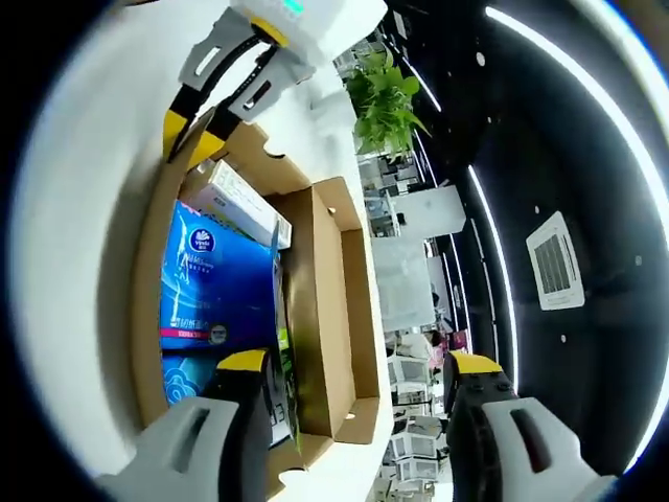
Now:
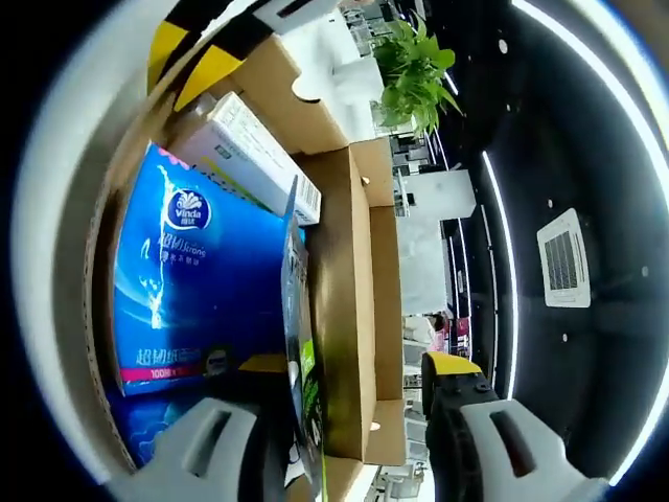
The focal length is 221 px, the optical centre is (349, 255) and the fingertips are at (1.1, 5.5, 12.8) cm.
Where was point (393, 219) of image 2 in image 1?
[362, 240]
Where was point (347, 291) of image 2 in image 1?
[310, 295]
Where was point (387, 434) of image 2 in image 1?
[360, 421]
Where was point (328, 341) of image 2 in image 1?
[296, 332]
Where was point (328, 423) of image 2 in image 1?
[301, 402]
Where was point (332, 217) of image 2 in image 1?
[300, 242]
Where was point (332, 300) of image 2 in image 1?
[298, 302]
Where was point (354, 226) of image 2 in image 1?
[316, 247]
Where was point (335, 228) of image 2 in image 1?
[302, 250]
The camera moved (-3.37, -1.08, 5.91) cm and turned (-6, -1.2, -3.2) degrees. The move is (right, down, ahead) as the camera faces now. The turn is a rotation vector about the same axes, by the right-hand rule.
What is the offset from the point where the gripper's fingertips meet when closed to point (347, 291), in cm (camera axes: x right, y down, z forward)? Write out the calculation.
Match in image 1: (310, 295)
Lens distortion: small
Without the rotation = (310, 295) rotated by (6, 1.2, 3.2) degrees = (314, 269)
Disparity in x = 314 - 347 = -33 px
Pixels from centre = 314 - 349 = -35 px
Depth = (focal length · move right - pixels from centre · move ahead) / disparity = (221 · (-3.37) - (-35) · 5.91) / (-33) = (-744.77 - (-206.85)) / (-33) = -537.92 / (-33) = 16.3 cm
Right of the camera = (x - centre x) · depth / focal length = (347 - 349) · 16.3 / 221 = -0.1 cm
Down from the camera = (y - centre y) · depth / focal length = (291 - 255) · 16.3 / 221 = 2.7 cm
From the fingertips = (right, down, depth) - fingertips = (-0.1, 2.7, 16.3) - (1.1, 5.5, 12.8) = (-1.2, -2.8, 3.5) cm
Between the fingers? no
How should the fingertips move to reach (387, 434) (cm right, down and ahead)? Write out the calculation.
Match in image 1: (360, 421)
Lens distortion: too large to triangulate
Estimated depth ≈ 17.7 cm
Right of the camera ≈ 4.1 cm
Down from the camera ≈ 19.3 cm
From the fingertips = (right, down, depth) - fingertips = (4.1, 19.3, 17.7) - (1.1, 5.5, 12.8) = (3.0, 13.8, 4.9) cm
Between the fingers? no
